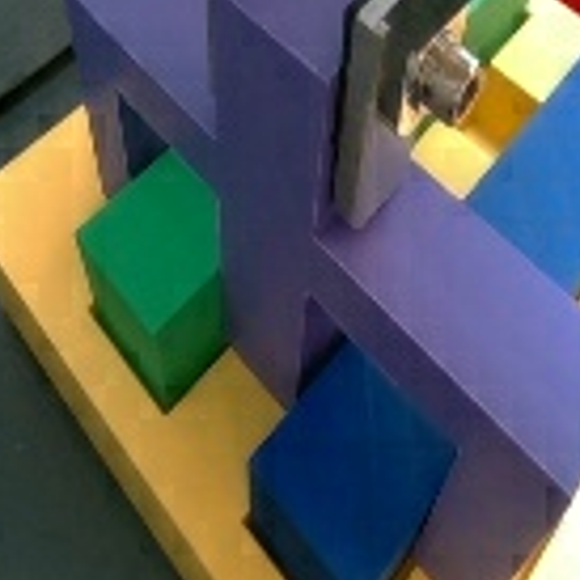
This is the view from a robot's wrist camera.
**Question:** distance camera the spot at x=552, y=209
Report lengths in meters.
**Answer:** 0.199 m

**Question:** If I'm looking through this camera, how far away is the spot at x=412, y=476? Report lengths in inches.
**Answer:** 6.4 in

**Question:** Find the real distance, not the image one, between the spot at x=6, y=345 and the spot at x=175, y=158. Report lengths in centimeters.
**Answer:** 11.3 cm

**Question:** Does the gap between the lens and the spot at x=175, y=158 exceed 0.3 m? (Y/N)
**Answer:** N

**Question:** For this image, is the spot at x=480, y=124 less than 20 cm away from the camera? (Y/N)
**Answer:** N

